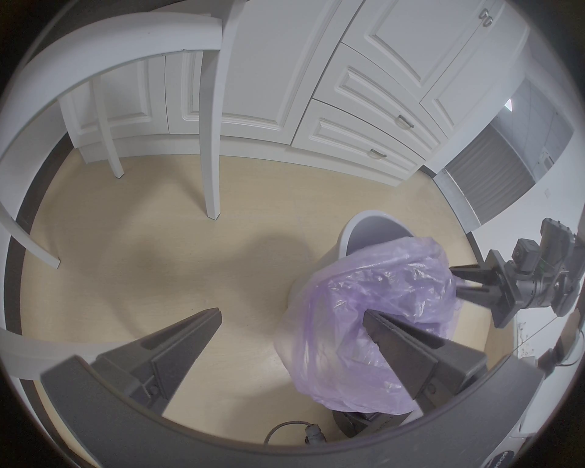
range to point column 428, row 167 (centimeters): 159.5
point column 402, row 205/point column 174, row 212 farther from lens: point column 402, row 205
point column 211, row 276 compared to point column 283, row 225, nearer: point column 211, row 276
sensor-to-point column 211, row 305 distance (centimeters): 28.9
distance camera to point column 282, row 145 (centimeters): 51.5
